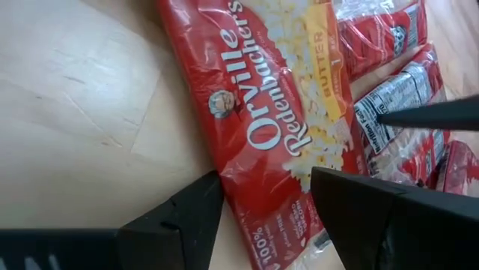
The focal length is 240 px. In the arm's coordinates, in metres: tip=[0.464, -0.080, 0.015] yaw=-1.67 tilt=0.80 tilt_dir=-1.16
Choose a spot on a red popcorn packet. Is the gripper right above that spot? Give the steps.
Red popcorn packet: pixel (257, 47)
Where the gripper would land: (264, 179)
Offset right in the picture ≈ -0.009 m
Offset up in the picture ≈ 0.056 m
Picture right, in the arm's axes = (cos(yaw), sin(yaw)) = (cos(-1.67), sin(-1.67)) = (-0.099, -0.995)
Picture up, in the arm's axes = (-sin(yaw), cos(yaw)) = (0.995, -0.099)
Move = offset right × picture right + offset up × picture up = -0.009 × (-0.099, -0.995) + 0.056 × (0.995, -0.099) = (0.057, 0.003) m
New position = tip + move = (0.464, -0.080) + (0.057, 0.003) = (0.521, -0.077) m
Distance to move = √(0.057² + 0.003²) = 0.057 m
Lined up (within 0.02 m)? 0.057 ≥ 0.02, so no
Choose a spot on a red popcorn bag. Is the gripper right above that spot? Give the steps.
Red popcorn bag: pixel (383, 25)
Where the gripper would land: (264, 179)
Offset right in the picture ≈ 0.111 m
Offset up in the picture ≈ 0.099 m
Picture right, in the arm's axes = (cos(yaw), sin(yaw)) = (cos(-1.67), sin(-1.67)) = (-0.099, -0.995)
Picture up, in the arm's axes = (-sin(yaw), cos(yaw)) = (0.995, -0.099)
Move = offset right × picture right + offset up × picture up = 0.111 × (-0.099, -0.995) + 0.099 × (0.995, -0.099) = (0.088, -0.120) m
New position = tip + move = (0.464, -0.080) + (0.088, -0.120) = (0.552, -0.200) m
Distance to move = √(0.088² + (-0.120)²) = 0.149 m
Lined up (within 0.02 m)? 0.149 ≥ 0.02, so no
